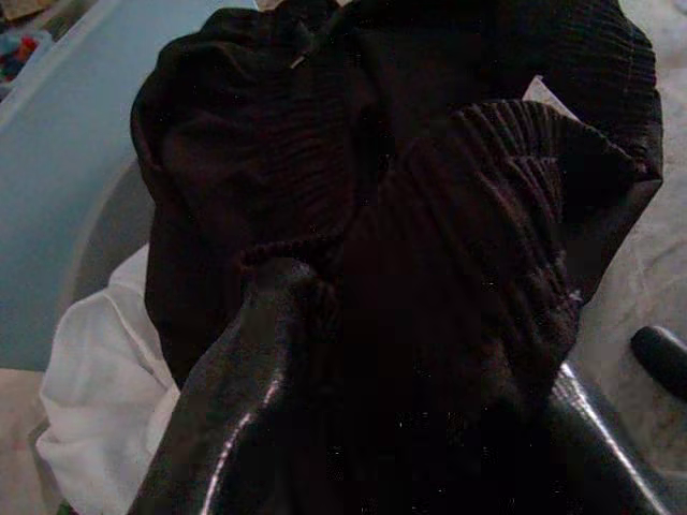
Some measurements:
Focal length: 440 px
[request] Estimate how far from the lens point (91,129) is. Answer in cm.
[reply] 29.1 cm.
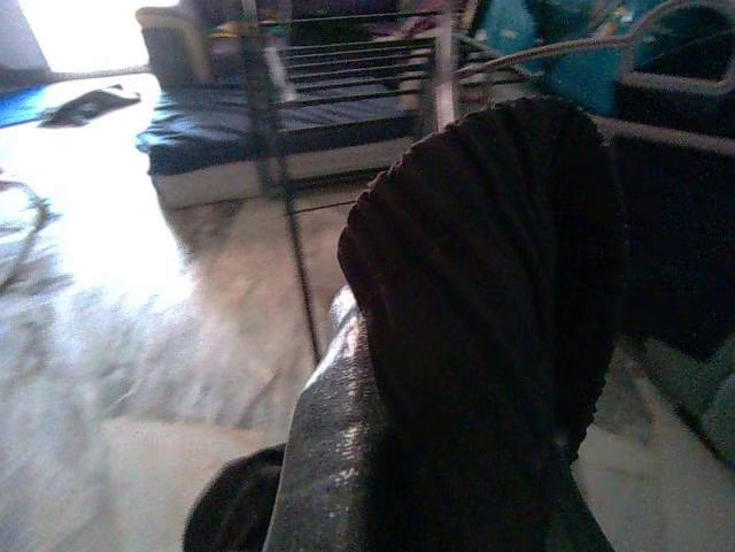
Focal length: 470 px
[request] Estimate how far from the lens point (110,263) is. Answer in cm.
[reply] 126.7 cm.
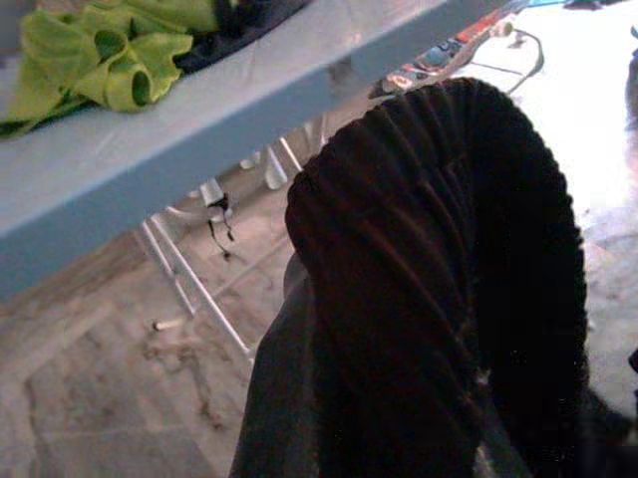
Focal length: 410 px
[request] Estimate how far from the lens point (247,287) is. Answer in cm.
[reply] 119.6 cm.
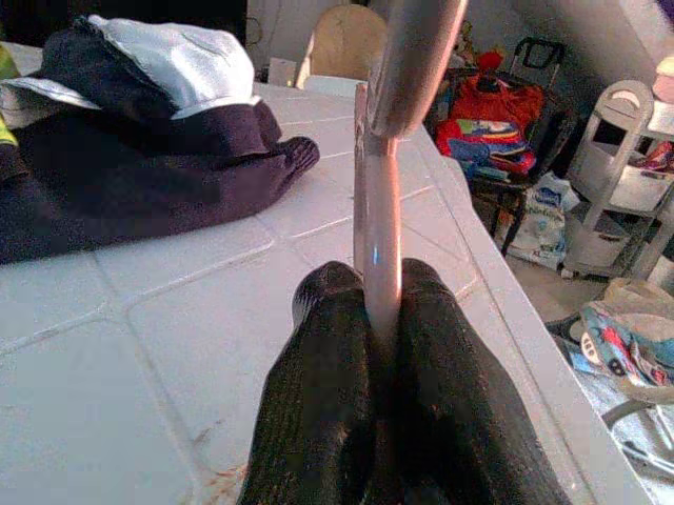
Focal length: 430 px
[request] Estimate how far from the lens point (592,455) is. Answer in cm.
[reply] 16.8 cm.
